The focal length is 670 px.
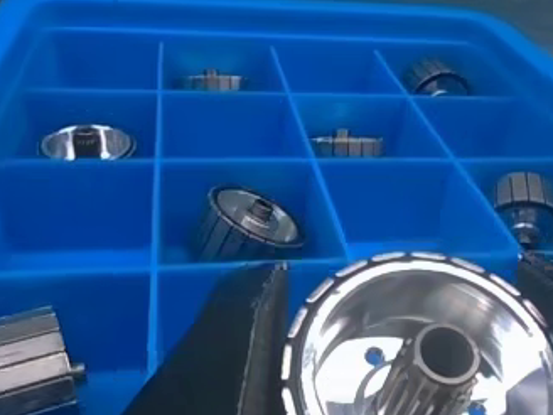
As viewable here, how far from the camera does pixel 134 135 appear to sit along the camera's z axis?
264mm

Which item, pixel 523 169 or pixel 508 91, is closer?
pixel 523 169

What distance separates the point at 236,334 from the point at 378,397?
0.071 ft

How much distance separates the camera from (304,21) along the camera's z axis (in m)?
0.315

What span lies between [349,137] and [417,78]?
3.07 inches

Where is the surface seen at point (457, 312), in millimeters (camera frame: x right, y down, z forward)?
(26, 15, 91)

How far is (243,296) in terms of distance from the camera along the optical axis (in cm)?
8.4

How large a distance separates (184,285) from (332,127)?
4.92 inches

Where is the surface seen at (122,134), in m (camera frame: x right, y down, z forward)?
(-0.058, -0.028, 0.257)

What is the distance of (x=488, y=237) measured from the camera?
0.205m

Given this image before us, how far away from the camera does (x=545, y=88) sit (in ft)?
0.871

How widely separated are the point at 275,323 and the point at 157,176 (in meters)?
0.135

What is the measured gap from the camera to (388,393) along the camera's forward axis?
8.2 cm

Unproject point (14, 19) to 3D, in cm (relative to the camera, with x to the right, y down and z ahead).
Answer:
(-10.6, -7.6, 27.5)

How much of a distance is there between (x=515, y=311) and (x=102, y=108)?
20.9 centimetres

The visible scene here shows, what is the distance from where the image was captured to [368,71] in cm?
31.9

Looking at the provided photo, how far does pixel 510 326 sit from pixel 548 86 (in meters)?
0.206

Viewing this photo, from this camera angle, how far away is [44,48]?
281mm

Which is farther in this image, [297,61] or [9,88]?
[297,61]

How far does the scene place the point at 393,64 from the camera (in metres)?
0.324

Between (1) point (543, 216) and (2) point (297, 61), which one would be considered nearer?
(1) point (543, 216)

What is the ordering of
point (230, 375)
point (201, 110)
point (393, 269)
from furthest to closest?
point (201, 110) → point (393, 269) → point (230, 375)

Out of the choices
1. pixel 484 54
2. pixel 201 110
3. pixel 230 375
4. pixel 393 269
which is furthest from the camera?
pixel 484 54
